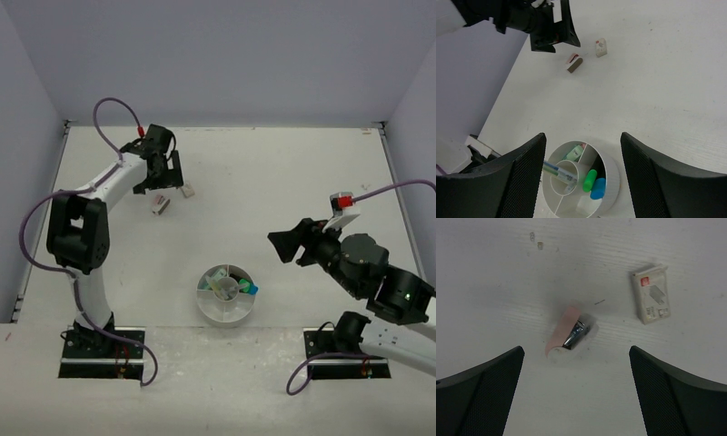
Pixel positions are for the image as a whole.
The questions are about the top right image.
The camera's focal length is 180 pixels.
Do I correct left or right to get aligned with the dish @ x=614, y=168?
Right.
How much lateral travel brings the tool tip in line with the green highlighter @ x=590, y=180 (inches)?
Right 0.4in.
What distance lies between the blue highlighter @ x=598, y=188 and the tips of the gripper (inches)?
~7.4in.
